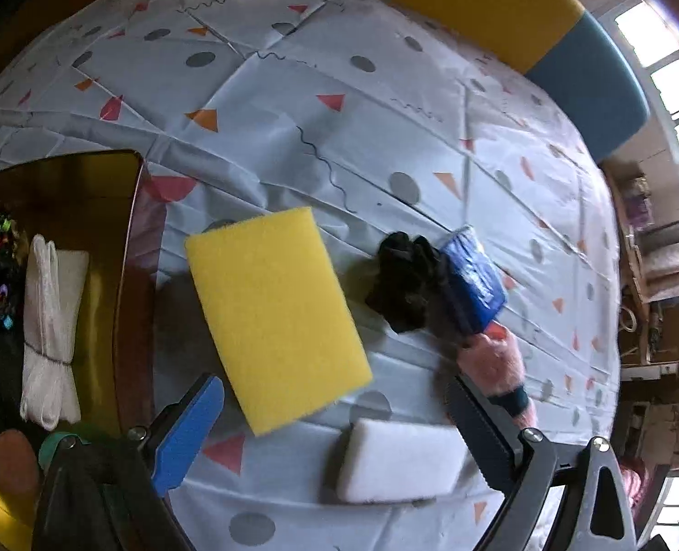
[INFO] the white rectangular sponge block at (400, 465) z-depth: 148 mm.
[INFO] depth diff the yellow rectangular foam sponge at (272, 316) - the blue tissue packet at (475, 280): -62 mm.
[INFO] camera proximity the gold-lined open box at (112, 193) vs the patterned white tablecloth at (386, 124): The gold-lined open box.
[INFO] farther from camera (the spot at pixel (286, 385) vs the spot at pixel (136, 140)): The spot at pixel (136, 140).
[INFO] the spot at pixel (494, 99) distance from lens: 349 mm.
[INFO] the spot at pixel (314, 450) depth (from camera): 149 mm.
